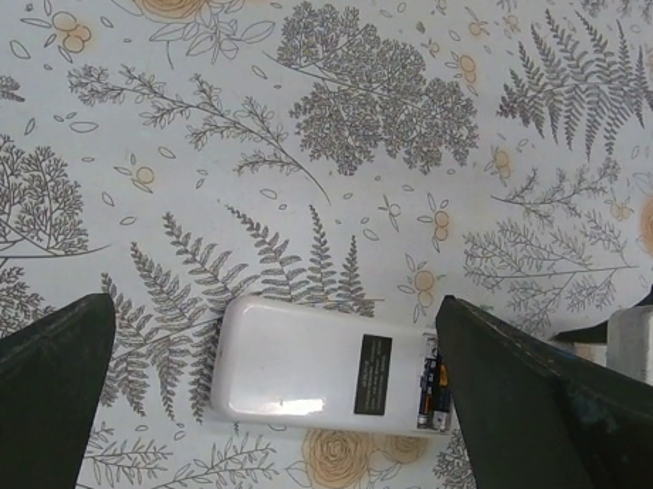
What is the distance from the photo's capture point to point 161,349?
234mm

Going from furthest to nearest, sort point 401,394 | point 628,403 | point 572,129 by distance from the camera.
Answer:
point 572,129 → point 401,394 → point 628,403

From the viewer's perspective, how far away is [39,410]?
0.330ft

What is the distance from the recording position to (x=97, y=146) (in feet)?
0.745

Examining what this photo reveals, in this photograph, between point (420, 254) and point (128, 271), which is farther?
point (420, 254)

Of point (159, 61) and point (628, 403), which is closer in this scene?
point (628, 403)

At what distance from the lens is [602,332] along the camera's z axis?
30.7 cm

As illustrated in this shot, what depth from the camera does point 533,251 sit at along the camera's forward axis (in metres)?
0.347

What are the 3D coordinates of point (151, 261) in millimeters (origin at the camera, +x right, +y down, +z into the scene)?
(-75, 7, 235)

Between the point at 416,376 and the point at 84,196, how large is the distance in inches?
6.92

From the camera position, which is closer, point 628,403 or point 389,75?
point 628,403

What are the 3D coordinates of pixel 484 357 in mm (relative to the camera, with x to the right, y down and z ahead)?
(33, 24, 121)

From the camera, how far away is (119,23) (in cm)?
23.5

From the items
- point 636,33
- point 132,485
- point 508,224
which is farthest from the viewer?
point 636,33

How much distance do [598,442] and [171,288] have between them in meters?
0.190

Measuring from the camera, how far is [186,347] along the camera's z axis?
239mm

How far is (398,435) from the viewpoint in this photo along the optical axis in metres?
0.272

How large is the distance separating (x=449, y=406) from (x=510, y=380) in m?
0.191

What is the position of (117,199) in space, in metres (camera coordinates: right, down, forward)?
(-0.089, -0.019, 0.230)

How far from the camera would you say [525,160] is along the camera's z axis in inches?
13.78

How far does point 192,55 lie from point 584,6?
0.931ft

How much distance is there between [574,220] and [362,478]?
0.694 feet
